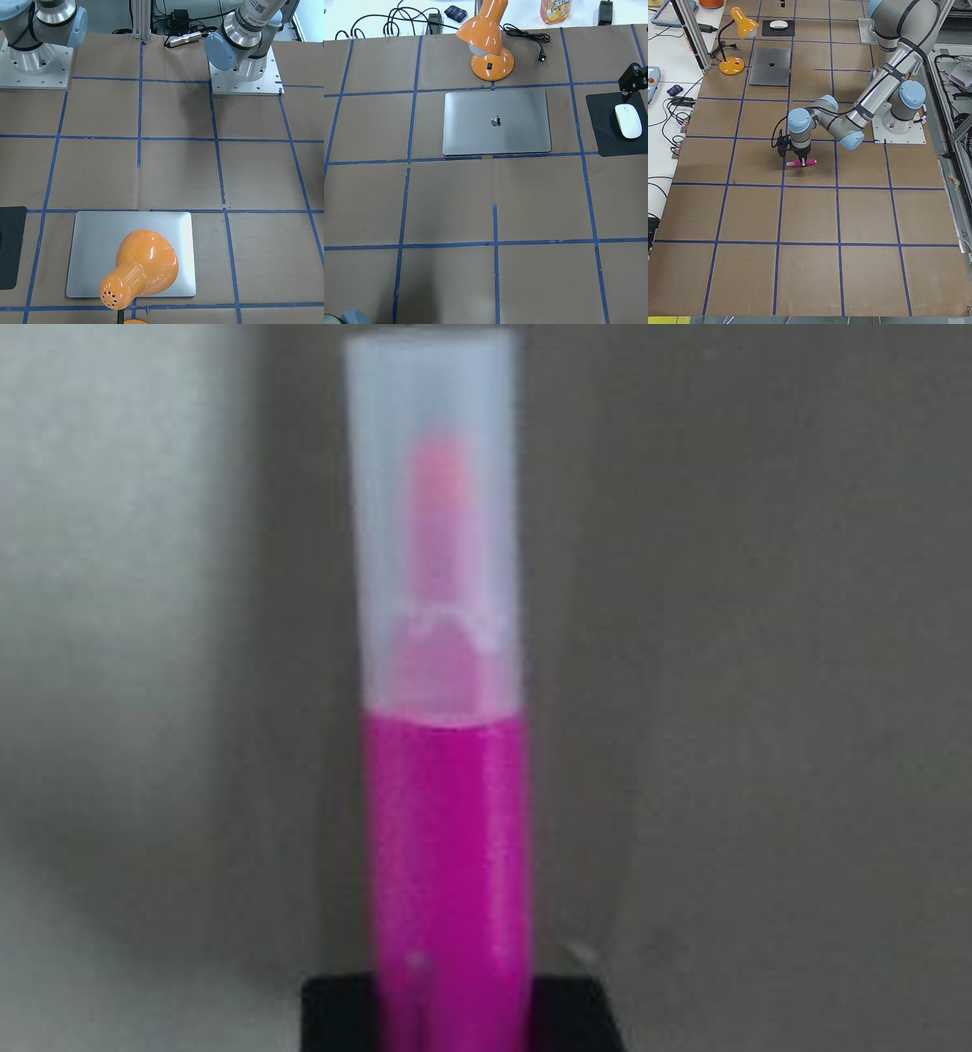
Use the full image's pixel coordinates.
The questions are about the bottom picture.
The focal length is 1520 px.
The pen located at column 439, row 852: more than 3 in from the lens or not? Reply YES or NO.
YES

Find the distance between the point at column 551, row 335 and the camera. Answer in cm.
14.6 cm

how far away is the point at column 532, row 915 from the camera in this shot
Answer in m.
0.169 m

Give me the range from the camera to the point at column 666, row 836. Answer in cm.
16.7 cm

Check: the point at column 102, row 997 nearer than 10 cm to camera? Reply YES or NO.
NO

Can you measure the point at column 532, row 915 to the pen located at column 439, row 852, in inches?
1.2 in

